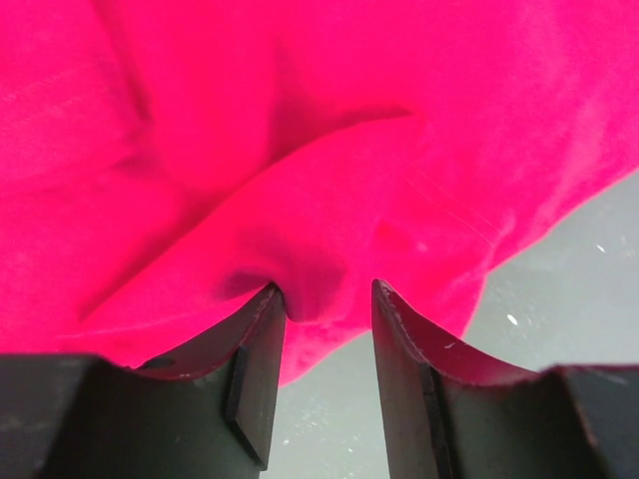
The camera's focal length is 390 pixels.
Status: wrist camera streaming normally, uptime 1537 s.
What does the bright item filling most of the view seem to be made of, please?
Soft fabric

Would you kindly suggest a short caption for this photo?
Gripper reaching toward rumpled pink cloth

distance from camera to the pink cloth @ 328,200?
That's 14.5 cm.

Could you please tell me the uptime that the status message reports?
1537 s

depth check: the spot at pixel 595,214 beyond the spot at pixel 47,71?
yes

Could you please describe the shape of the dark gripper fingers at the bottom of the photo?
They are angular and wedge-like, narrowing toward their tips.

